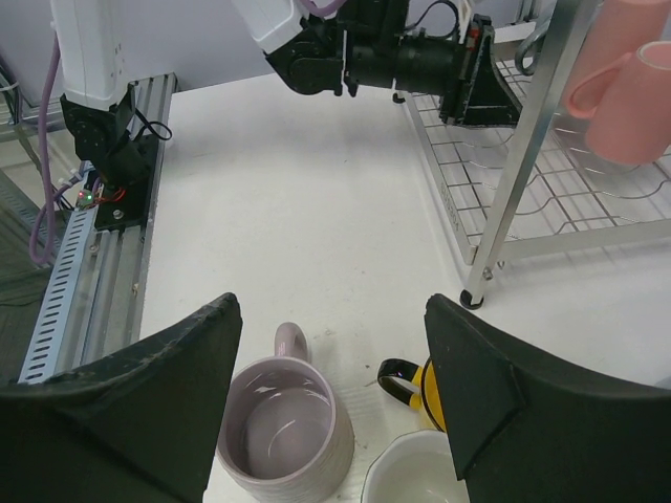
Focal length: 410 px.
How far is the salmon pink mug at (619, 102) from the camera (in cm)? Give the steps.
Real size ≈ 10.9 cm
Edge pixels: (619, 59), (619, 162)
Size in the image = 162 - 59 = 103 px
Depth = focal length × real size / size in the image = 410 × 10.9 / 103 = 43.4 cm
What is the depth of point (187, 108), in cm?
71.3
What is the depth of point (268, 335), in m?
0.422
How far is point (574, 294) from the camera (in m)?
0.414
